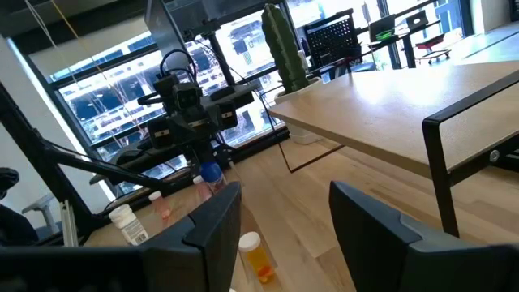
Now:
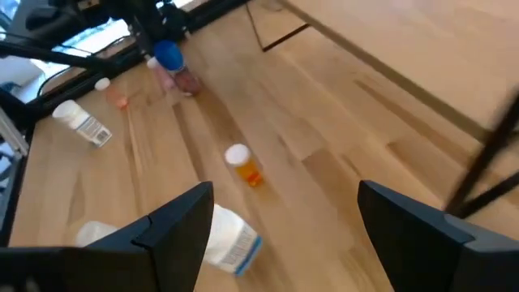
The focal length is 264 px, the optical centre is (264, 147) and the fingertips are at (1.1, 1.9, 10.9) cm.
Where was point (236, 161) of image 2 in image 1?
[247, 244]
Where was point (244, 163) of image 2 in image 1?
[254, 247]
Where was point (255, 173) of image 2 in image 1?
[266, 267]
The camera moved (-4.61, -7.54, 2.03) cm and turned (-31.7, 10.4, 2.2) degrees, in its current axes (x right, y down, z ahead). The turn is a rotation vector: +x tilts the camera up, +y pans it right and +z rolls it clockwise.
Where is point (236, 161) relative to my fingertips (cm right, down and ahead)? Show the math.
In image 1: (247, 244)
Lens distortion: small
With the camera's turn undone = (247, 244) rotated by (31.7, -10.4, -2.2) degrees = (199, 95)
Parallax in y = 95 − 161 = -66 px
Pixels from centre = 95 − 147 = -52 px
Depth = (focal length × move down − pixels from centre × move ahead) ÷ parallax = (264 × (-7.54) − (-52) × 2.03) ÷ (-66) = (-1990.56 − (-105.56)) ÷ (-66) = -1885 ÷ (-66) = 28.6 cm
Right of the camera = (x − centre x) × depth ÷ focal length = (236 − 264) × 28.6 ÷ 264 = -3.0 cm
Down from the camera = (y − centre y) × depth ÷ focal length = (161 − 147) × 28.6 ÷ 264 = 1.5 cm
From the fingertips = (right, down, depth) − fingertips = (-3.0, 1.5, 28.6) − (1.1, 1.9, 10.9) = (-4.1, -0.4, 17.7) cm
Would closing now pinch that exact spot? no
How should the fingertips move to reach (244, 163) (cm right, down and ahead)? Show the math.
In image 1: (254, 247)
Lens distortion: small
With the camera's turn undone = (254, 247) rotated by (31.7, -10.4, -2.2) degrees = (207, 97)
Parallax in y = 97 − 163 = -66 px
Pixels from centre = 97 − 147 = -50 px
Depth = (focal length × move down − pixels from centre × move ahead) ÷ parallax = (264 × (-7.54) − (-50) × 2.03) ÷ (-66) = (-1990.56 − (-101.5)) ÷ (-66) = -1889.06 ÷ (-66) = 28.6 cm
Right of the camera = (x − centre x) × depth ÷ focal length = (244 − 264) × 28.6 ÷ 264 = -2.2 cm
Down from the camera = (y − centre y) × depth ÷ focal length = (163 − 147) × 28.6 ÷ 264 = 1.7 cm
From the fingertips = (right, down, depth) − fingertips = (-2.2, 1.7, 28.6) − (1.1, 1.9, 10.9) = (-3.3, -0.2, 17.7) cm
Would closing now pinch that exact spot? no
